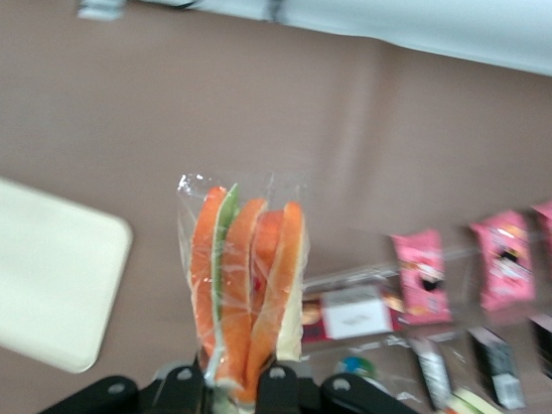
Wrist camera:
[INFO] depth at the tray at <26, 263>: 0.642 m
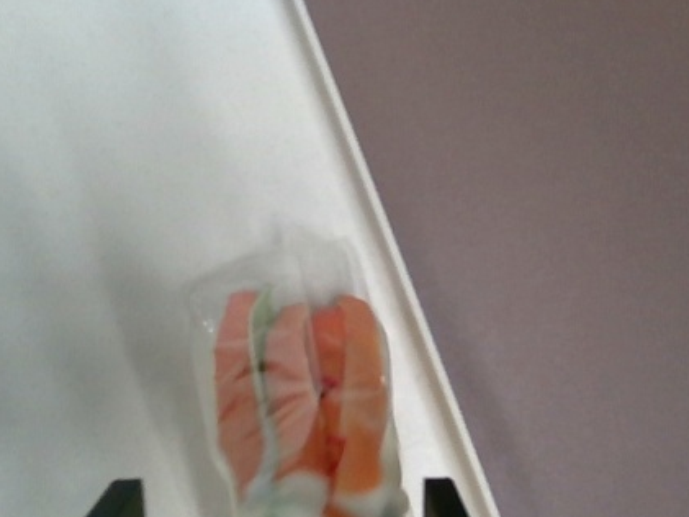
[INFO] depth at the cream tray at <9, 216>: 0.228 m
